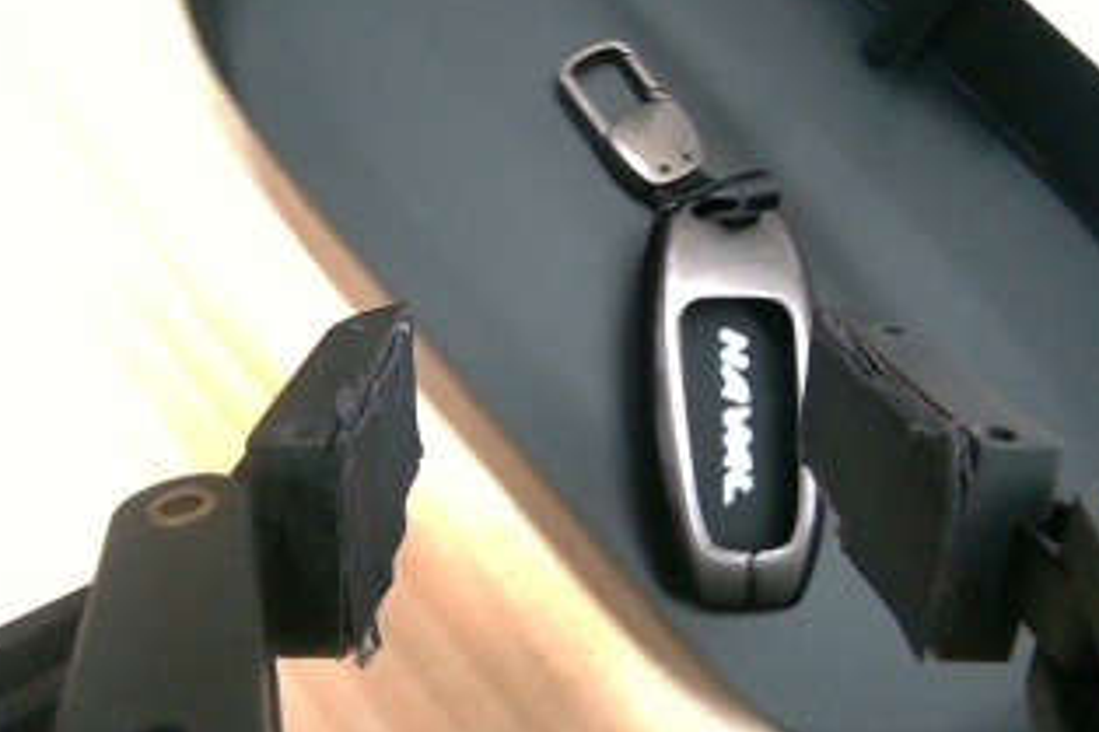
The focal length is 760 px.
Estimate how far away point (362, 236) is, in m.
0.18
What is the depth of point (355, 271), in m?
0.18
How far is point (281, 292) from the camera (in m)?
0.18
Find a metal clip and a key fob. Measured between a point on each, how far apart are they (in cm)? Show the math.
Metal clip: at (652, 141), depth: about 18.8 cm
Key fob: at (733, 309), depth: about 17.0 cm
Offset in the image plane: about 4.5 cm
Depth offset = 18.8 - 17.0 = 1.8 cm
Total distance = sqrt(offset in the image plane^2 + depth offset^2) = sqrt(4.5^2 + 1.8^2) = 4.8 cm
